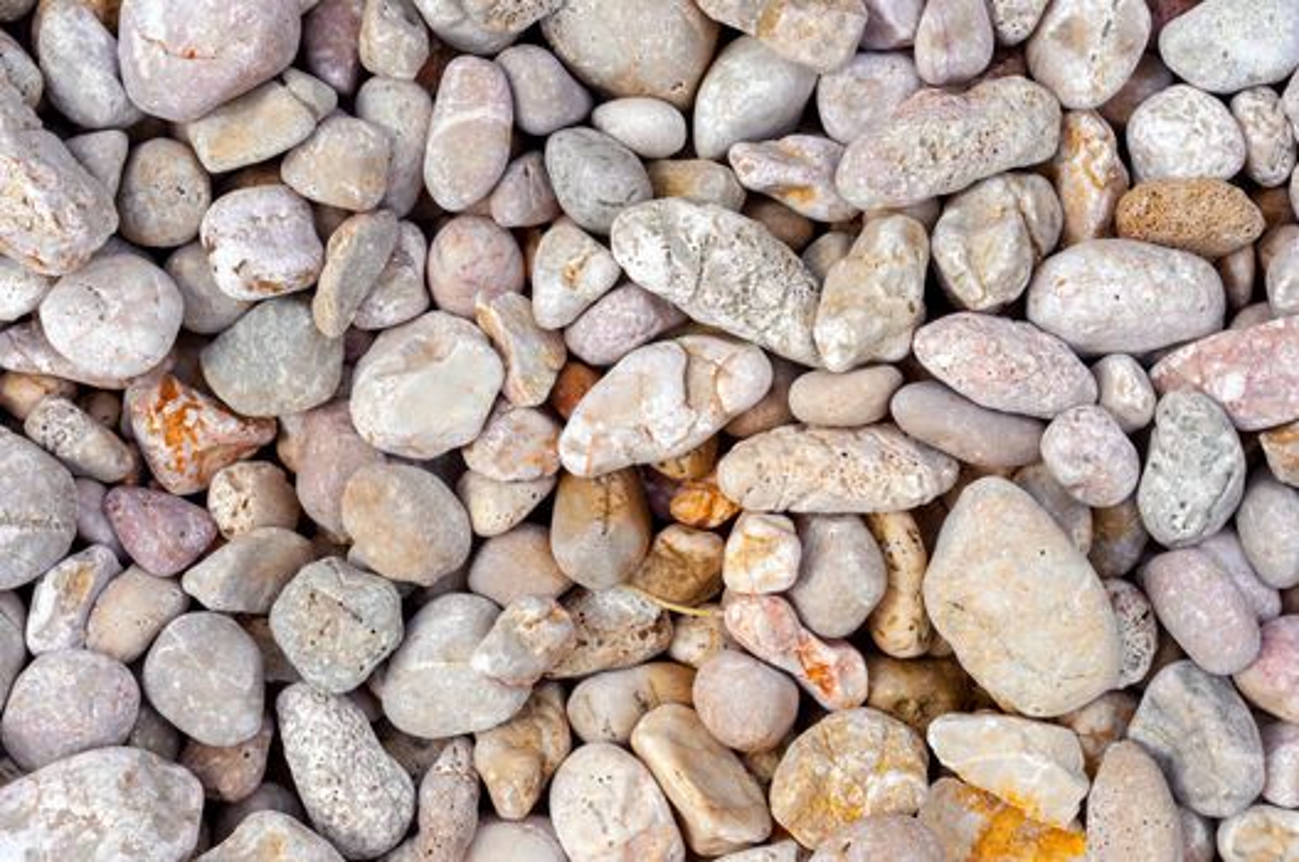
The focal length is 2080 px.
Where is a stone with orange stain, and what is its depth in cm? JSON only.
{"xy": [849, 774], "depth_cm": 44.4}
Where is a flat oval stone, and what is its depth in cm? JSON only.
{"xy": [1038, 609], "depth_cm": 43.3}
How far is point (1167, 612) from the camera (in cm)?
44.4
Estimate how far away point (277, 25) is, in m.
0.433
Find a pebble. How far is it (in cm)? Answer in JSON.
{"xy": [834, 471], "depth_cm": 44.5}
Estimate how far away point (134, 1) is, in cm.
43.2
